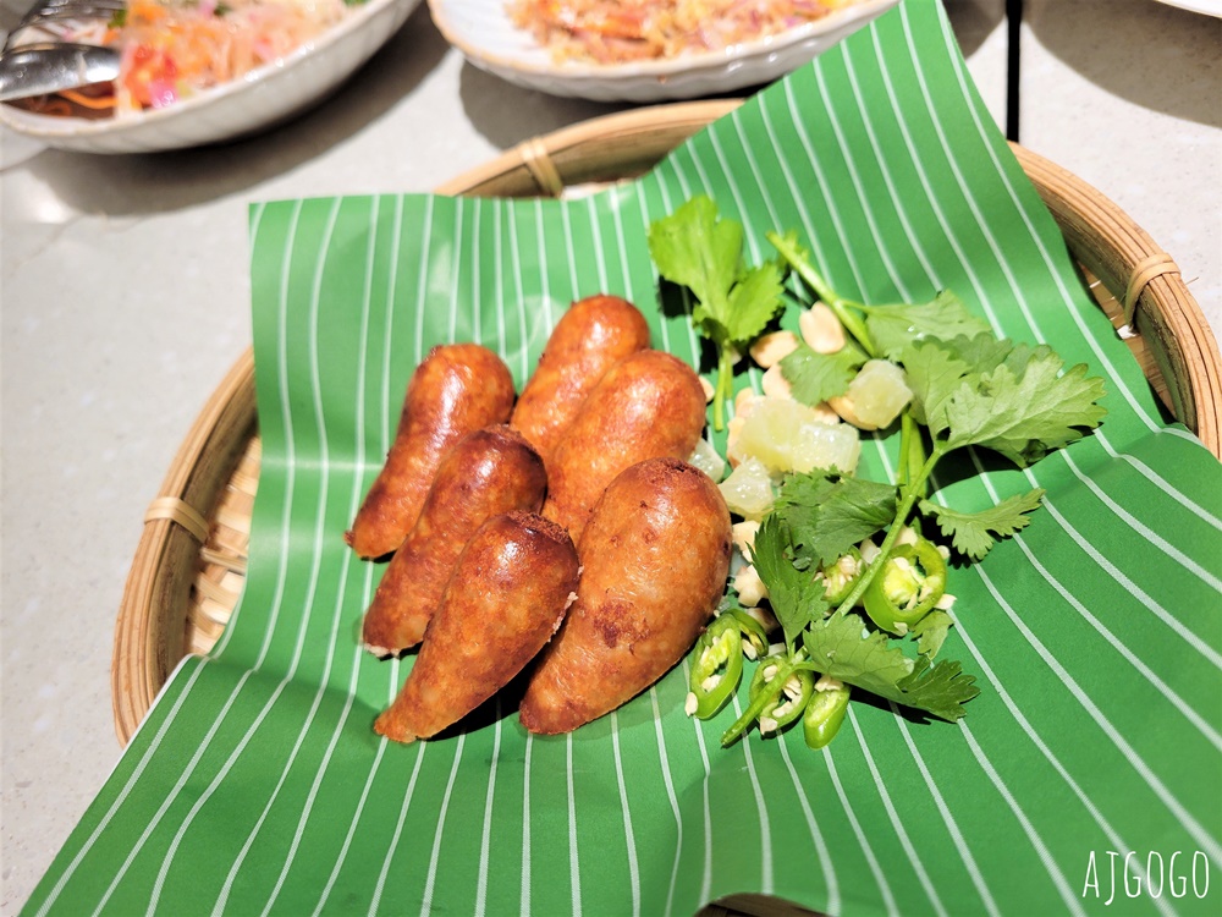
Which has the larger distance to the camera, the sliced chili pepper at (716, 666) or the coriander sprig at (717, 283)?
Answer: The coriander sprig.
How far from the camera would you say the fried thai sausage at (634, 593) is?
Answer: ~199 mm.
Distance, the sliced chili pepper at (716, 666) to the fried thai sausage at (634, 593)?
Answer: ~22 mm.
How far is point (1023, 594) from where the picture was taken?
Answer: ~197 mm.
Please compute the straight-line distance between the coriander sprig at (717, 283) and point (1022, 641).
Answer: ~105 mm.
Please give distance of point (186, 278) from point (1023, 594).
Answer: ~260 mm.
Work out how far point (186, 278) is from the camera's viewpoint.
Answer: ~336 mm.
